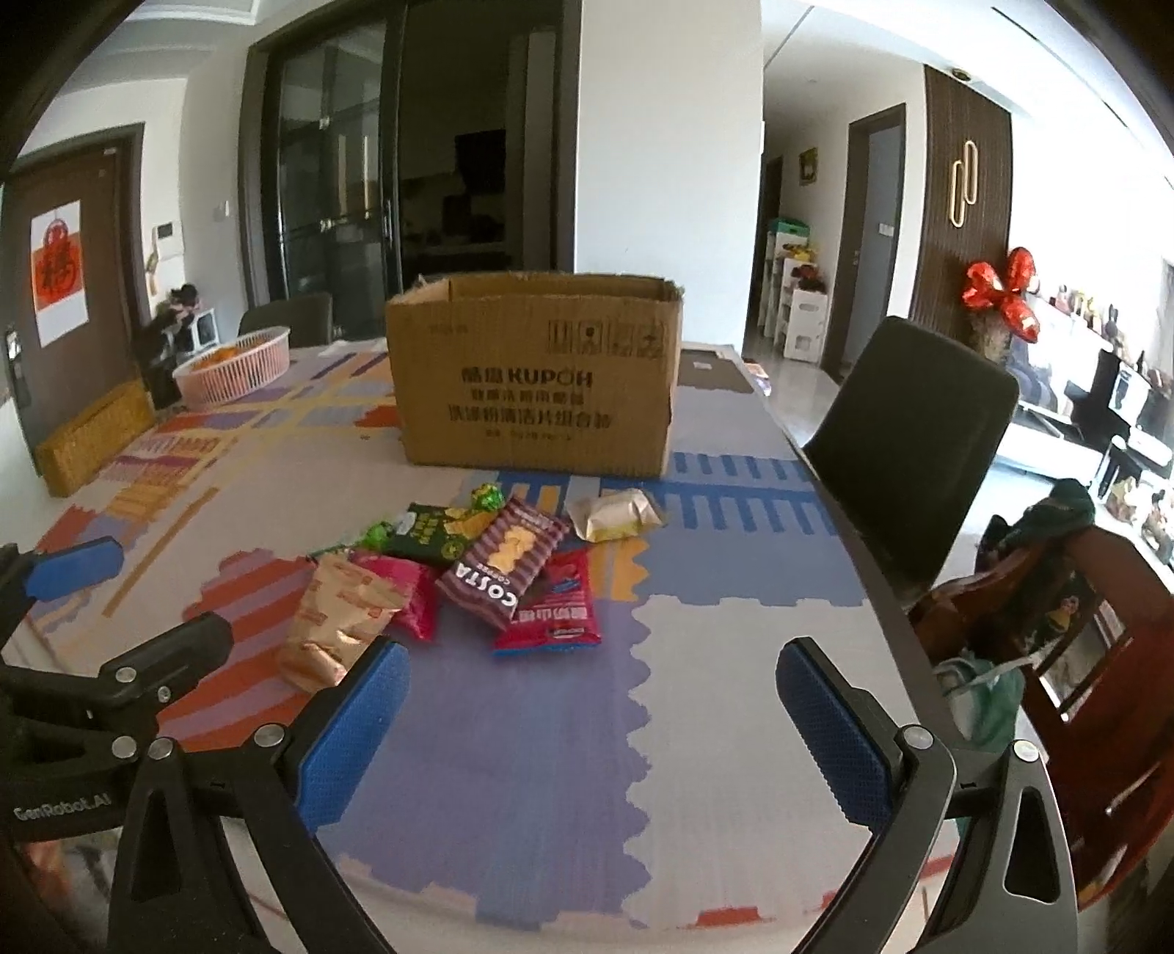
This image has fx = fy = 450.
- If you rescaled a life-size picture of the brown cardboard box near <511, 369> to the real size of the brown biscuit pack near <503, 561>, would it get smaller? Format: JSON
- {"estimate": "yes"}
- If a short strip of tape had to go all the way around its width, which is it more likely to reach around, the brown biscuit pack or the brown cardboard box near <511, 369>? Format: JSON
- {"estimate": "the brown biscuit pack"}
